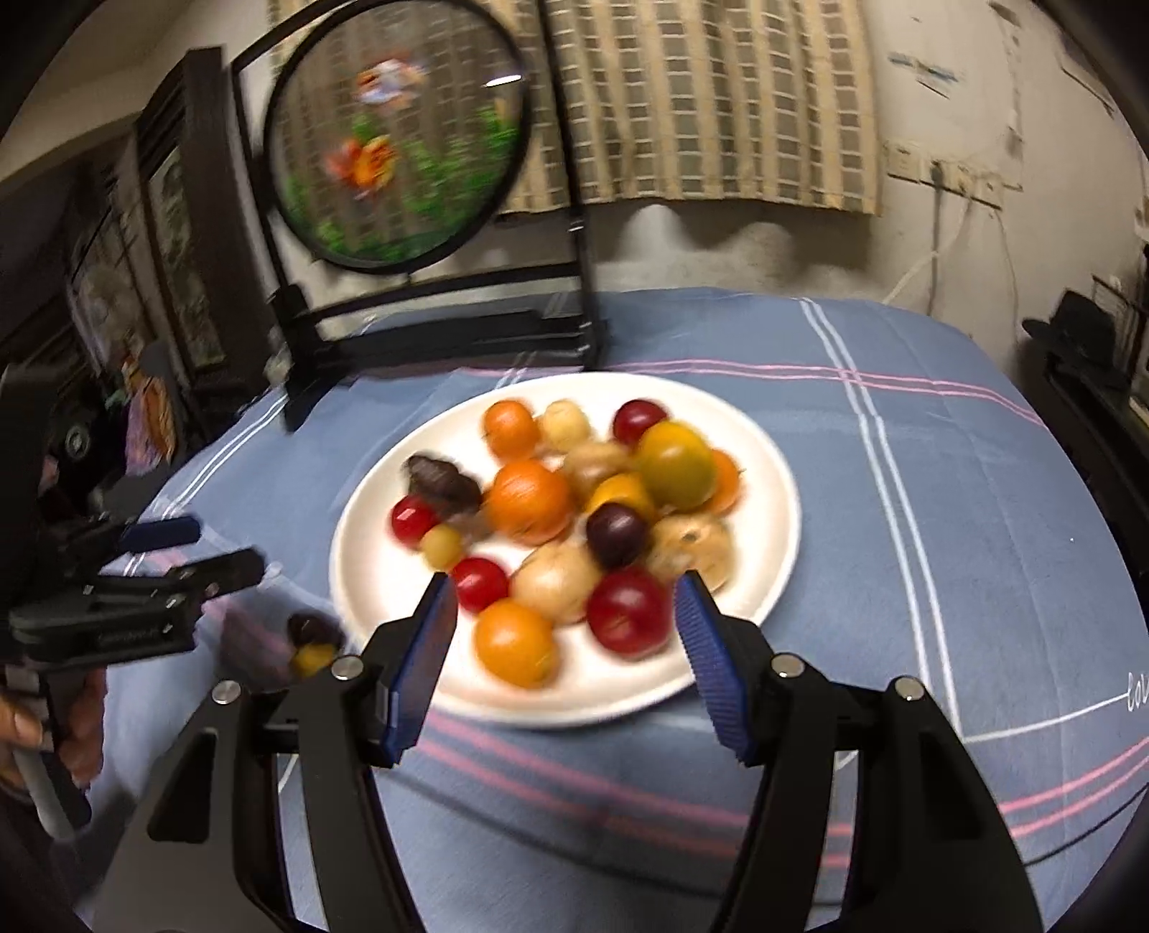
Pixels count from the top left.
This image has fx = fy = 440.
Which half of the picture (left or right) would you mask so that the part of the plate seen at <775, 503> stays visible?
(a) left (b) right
(a) left
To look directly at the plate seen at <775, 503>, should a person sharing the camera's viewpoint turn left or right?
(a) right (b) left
(a) right
